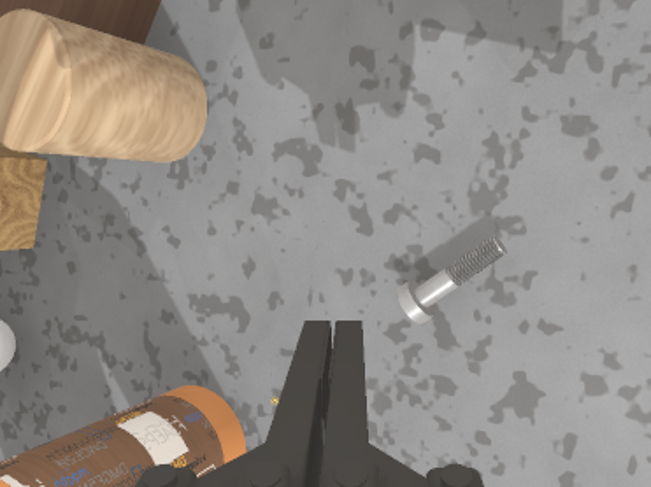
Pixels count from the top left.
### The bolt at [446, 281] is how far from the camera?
The camera is 19.9 cm from the bolt at [446, 281].

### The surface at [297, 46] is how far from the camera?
The camera is 23.2 cm from the surface at [297, 46].

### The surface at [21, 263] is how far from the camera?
The camera is 31.4 cm from the surface at [21, 263].

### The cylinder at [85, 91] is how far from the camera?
The camera is 20.0 cm from the cylinder at [85, 91].

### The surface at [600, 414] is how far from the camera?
The camera is 18.9 cm from the surface at [600, 414].

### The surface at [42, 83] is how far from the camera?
The camera is 19.9 cm from the surface at [42, 83].

